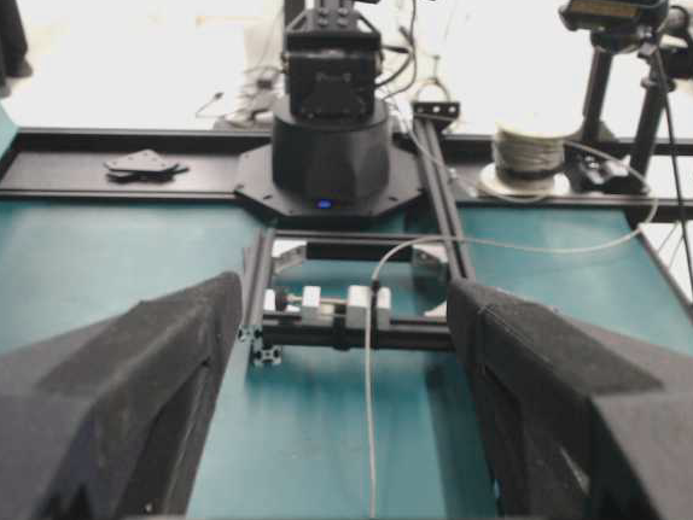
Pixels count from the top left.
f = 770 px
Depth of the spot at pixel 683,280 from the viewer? 734 mm
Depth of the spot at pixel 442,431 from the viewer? 541 mm
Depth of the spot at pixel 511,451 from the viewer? 133 mm
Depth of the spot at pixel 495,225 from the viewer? 817 mm
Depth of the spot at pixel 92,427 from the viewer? 97 mm
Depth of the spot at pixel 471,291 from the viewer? 149 mm
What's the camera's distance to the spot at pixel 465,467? 513 mm
